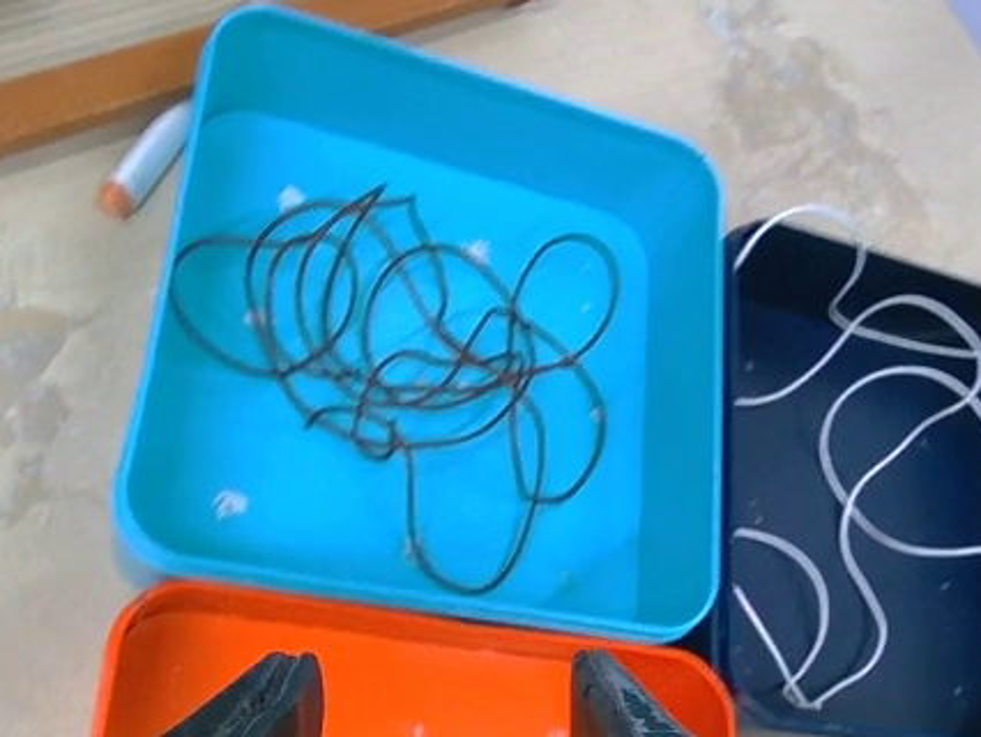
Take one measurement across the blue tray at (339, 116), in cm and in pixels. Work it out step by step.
Physical span ≈ 19.3 cm
Edge pixels: (162, 286), (722, 357)
Span in the image = √((722 - 162)² + (357 - 286)²) = 564 px
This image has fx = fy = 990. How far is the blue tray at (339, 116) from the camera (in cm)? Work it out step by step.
Distance from the camera = focal length × physical span / span in the image = 990 × 19.3 / 564 = 33.9 cm
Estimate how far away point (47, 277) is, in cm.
32.4
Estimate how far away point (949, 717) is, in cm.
40.3
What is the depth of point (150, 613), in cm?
27.9
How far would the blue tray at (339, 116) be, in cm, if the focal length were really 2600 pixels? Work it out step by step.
Distance from the camera = focal length × physical span / span in the image = 2600 × 19.3 / 564 = 89.0 cm
